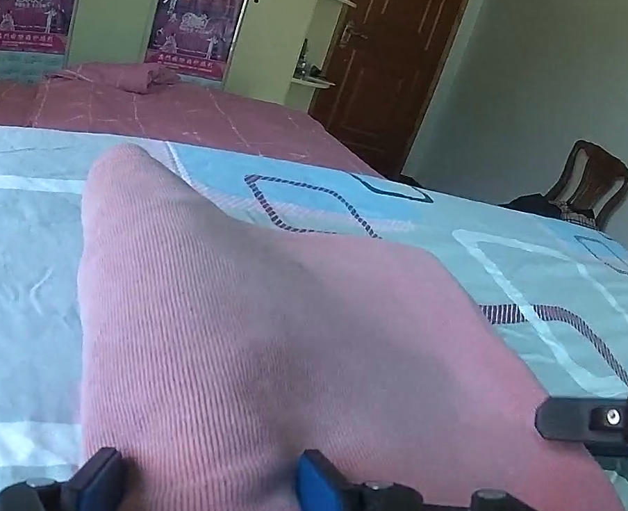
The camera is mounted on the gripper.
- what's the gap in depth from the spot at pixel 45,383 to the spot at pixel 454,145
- roughly 3.13 metres
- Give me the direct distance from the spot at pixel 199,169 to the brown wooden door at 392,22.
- roughly 3.02 metres
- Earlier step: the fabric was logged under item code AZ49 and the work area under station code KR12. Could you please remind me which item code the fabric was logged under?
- Item code AZ49.
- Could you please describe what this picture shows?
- A folded or bunched piece of pink ribbed fabric lies on a light blue patterned cloth in front of a gripper, with a reddish-pink bed cover, a brown door and a wooden chair in the background.
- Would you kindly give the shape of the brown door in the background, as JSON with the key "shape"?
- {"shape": "rectangular"}
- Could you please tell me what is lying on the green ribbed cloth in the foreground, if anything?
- The ribbed cloth in the foreground is actually pink, not green, and nothing appears to be lying on it.
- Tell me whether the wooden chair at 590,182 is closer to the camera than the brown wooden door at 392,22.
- yes
